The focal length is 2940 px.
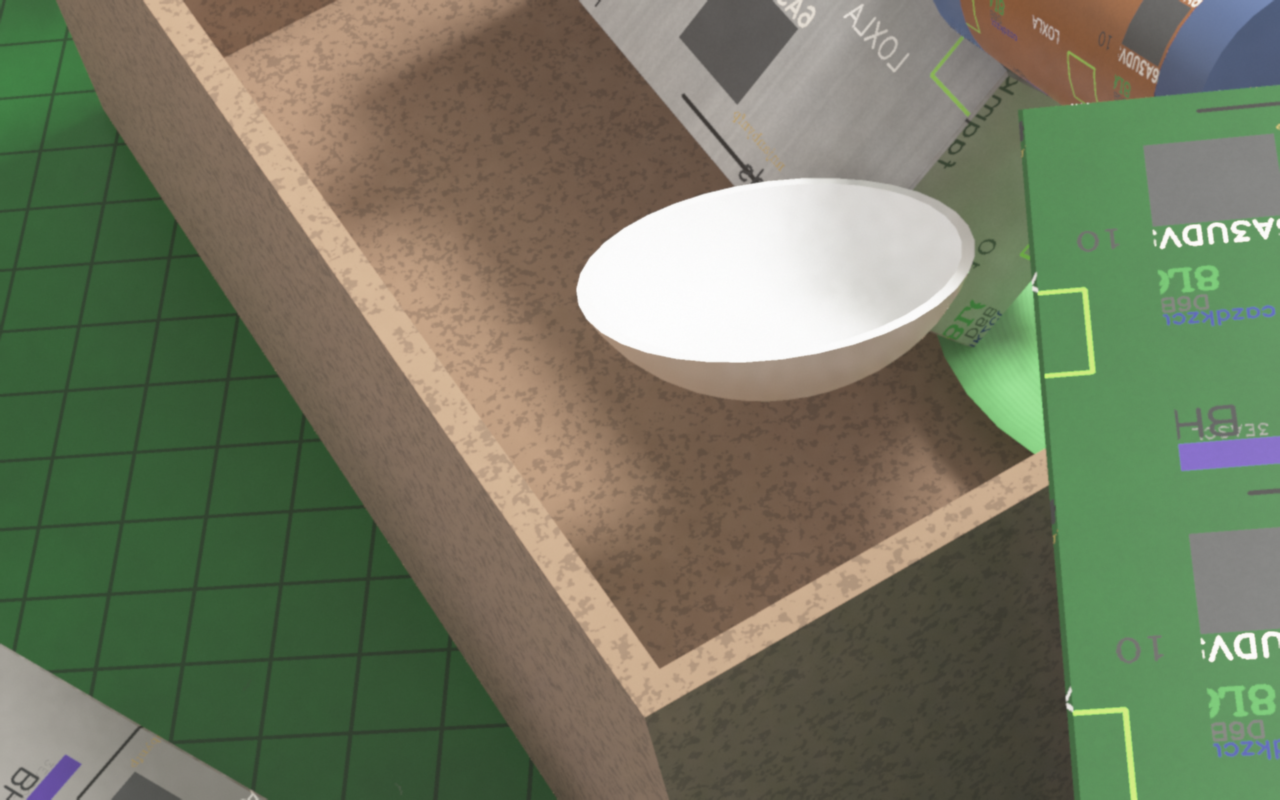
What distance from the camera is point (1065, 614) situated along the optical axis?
1.366ft

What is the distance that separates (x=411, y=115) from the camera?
2.918ft

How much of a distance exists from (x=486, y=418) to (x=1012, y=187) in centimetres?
16.5

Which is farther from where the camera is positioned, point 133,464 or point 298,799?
point 133,464

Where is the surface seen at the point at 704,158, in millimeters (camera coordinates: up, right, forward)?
(71, 19, 859)

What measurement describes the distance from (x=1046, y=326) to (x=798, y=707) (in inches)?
5.70

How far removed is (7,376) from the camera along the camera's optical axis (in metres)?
0.854

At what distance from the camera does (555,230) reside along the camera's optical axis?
0.851 metres

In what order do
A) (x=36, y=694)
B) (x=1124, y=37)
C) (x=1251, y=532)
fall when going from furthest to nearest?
1. (x=36, y=694)
2. (x=1124, y=37)
3. (x=1251, y=532)

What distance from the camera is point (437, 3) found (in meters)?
0.918

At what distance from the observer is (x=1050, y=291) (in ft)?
1.485

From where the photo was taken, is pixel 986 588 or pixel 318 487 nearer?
pixel 986 588

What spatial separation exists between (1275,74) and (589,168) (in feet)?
0.970

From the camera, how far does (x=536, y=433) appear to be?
80.6cm

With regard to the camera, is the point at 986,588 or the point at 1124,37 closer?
the point at 986,588

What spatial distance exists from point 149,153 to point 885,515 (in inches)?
9.70

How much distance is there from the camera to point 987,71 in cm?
71.0

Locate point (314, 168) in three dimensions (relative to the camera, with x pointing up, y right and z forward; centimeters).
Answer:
(7.0, -9.8, 88.2)

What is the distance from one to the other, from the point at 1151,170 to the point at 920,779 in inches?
7.50

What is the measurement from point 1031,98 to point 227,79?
0.196 meters

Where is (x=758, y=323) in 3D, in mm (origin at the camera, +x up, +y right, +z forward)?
(18, 29, 710)

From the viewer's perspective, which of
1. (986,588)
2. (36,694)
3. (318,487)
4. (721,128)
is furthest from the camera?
(318,487)

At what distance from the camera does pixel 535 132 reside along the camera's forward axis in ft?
2.877
